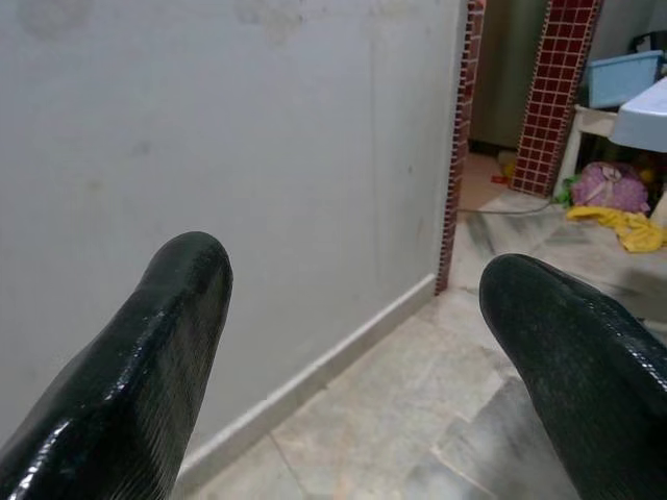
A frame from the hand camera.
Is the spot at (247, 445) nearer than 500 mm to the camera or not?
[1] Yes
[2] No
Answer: 2
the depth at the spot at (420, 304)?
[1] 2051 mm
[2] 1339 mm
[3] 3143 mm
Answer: 2
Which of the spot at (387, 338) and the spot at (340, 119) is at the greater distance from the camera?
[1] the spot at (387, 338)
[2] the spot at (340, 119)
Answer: 1
